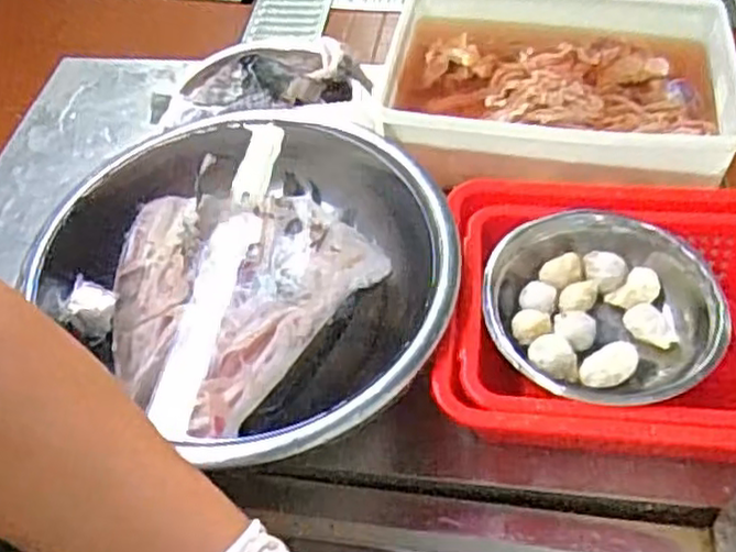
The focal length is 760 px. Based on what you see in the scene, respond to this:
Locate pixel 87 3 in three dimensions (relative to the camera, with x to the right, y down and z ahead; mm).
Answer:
(-941, -913, 2463)

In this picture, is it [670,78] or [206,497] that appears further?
[670,78]

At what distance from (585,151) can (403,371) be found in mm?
296

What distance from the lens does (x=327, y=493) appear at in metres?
0.618

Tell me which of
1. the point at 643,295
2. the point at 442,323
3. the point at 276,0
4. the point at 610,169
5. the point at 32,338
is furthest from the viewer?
the point at 276,0

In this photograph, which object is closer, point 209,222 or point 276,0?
point 209,222

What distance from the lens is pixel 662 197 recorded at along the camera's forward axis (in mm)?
643

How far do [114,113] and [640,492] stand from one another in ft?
2.272

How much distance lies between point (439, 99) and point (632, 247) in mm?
265

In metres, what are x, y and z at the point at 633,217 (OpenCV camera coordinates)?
(0.227, -0.051, 0.646)

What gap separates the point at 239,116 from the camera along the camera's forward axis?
718 millimetres

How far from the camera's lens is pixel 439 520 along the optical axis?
604mm

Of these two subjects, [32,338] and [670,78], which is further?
[670,78]

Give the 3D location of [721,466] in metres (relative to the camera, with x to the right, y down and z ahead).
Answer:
(0.261, 0.139, 0.579)

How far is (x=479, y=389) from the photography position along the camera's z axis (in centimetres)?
55.4

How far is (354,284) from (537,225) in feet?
0.550

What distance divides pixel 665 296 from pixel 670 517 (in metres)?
0.171

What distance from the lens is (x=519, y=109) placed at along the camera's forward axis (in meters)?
0.762

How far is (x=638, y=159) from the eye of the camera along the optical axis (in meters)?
0.690

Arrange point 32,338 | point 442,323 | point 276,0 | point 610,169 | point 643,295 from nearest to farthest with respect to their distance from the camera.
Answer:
point 32,338 < point 442,323 < point 643,295 < point 610,169 < point 276,0

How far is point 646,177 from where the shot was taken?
0.712 metres

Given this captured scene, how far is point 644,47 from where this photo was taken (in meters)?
0.816

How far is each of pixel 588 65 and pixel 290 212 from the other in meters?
0.369
